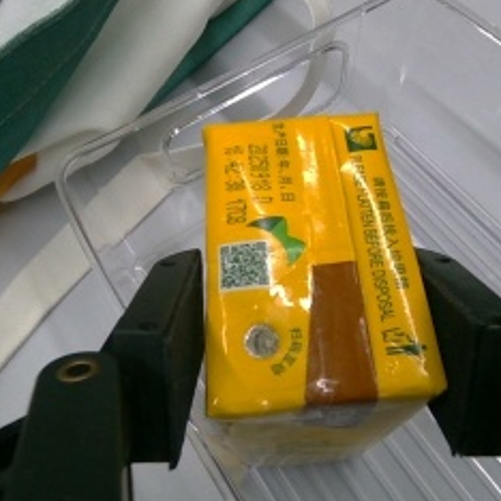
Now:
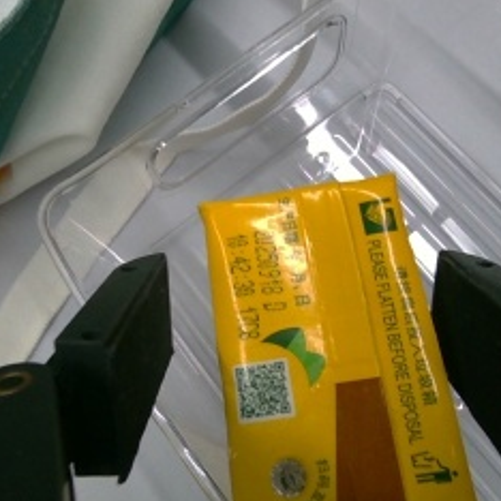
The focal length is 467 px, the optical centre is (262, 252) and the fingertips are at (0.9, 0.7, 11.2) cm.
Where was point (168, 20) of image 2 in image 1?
[196, 59]
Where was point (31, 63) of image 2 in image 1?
[71, 60]
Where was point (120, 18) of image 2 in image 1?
[154, 40]
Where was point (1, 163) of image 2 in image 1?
[27, 152]
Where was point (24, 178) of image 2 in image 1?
[47, 171]
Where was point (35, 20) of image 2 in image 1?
[81, 19]
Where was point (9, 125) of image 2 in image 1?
[43, 111]
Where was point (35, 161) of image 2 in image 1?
[59, 154]
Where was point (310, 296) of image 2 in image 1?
[295, 194]
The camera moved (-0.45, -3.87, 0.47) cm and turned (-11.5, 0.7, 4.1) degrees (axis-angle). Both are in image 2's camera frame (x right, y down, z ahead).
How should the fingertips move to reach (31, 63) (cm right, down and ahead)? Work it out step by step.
In image 1: (71, 60)
Lens distortion: small
With the camera's turn undone = (71, 60) rotated by (11.5, -0.7, -4.1) degrees = (24, -46)
Shift in y = -46 − 63 = -109 px
Pixels from centre = -46 − 252 = -298 px
Depth = (focal length × move down − pixels from centre × move ahead) / shift = (467 × (-3.87) − (-298) × 0.47) / (-109) = (-1807.29 − (-140.06)) / (-109) = -1667.23 / (-109) = 15.3 cm
Right of the camera ≈ -7.7 cm
Down from the camera ≈ -6.3 cm
From the fingertips = (right, down, depth) − fingertips = (-7.7, -6.3, 15.3) − (0.9, 0.7, 11.2) = (-8.6, -7.0, 4.1) cm
Would the fingertips close on that exact spot? no
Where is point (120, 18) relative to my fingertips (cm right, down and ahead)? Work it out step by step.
In image 1: (154, 40)
Lens distortion: small
With the camera's turn undone = (154, 40) rotated by (11.5, -0.7, -4.1) degrees = (114, -77)
Shift in y = -77 − 18 = -95 px
Pixels from centre = -77 − 252 = -329 px
Depth = (focal length × move down − pixels from centre × move ahead) / shift = (467 × (-3.87) − (-329) × 0.47) / (-95) = (-1807.29 − (-154.63)) / (-95) = -1652.66 / (-95) = 17.4 cm
Right of the camera = (x − centre x) × depth / focal length = (120 − 262) × 17.4 / 467 = -5.3 cm
Down from the camera = (y − centre y) × depth / focal length = (18 − 252) × 17.4 / 467 = -8.7 cm
From the fingertips = (right, down, depth) − fingertips = (-5.3, -8.7, 17.4) − (0.9, 0.7, 11.2) = (-6.2, -9.4, 6.2) cm
Would the fingertips close on that exact spot? no
